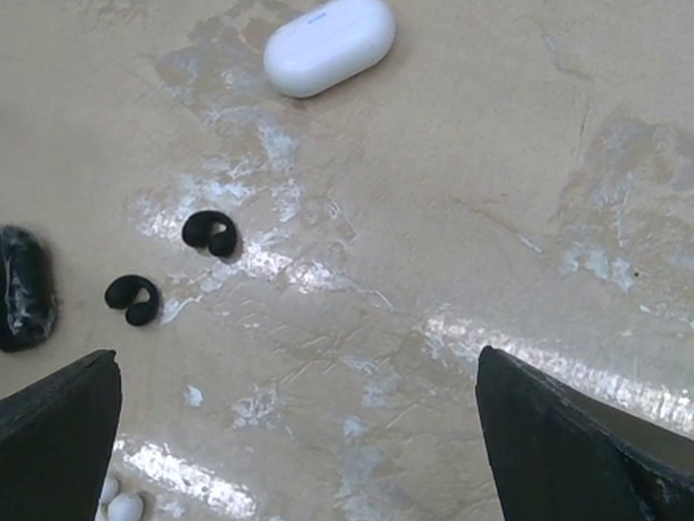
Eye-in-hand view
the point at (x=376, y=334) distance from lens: 27.9 centimetres
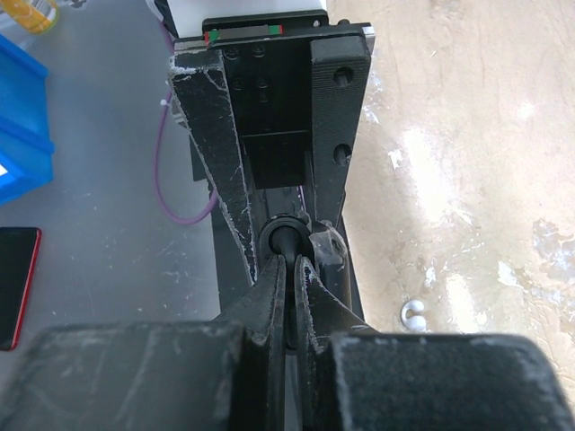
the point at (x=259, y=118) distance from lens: 15.9 centimetres
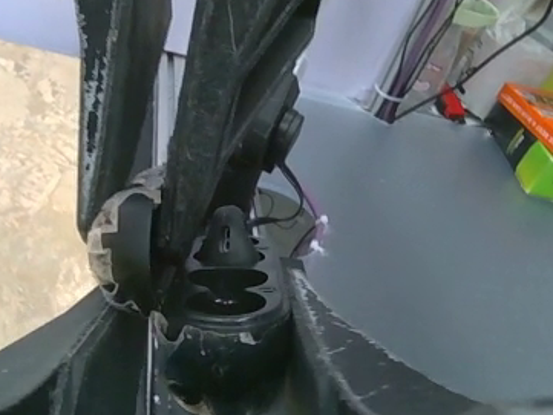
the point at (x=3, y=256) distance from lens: 40.3 centimetres
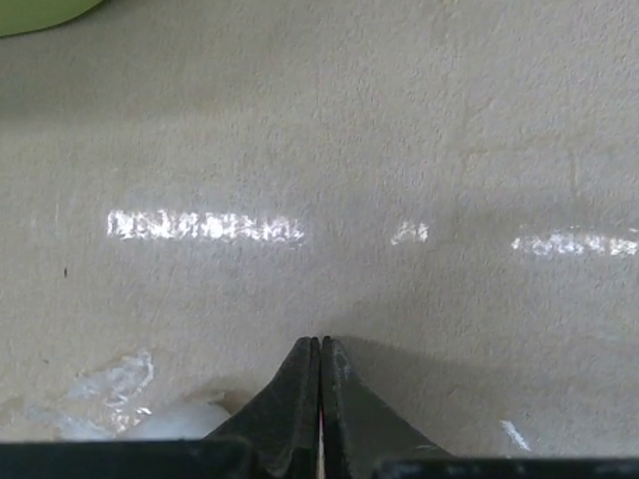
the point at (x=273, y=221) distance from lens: 15.6 centimetres
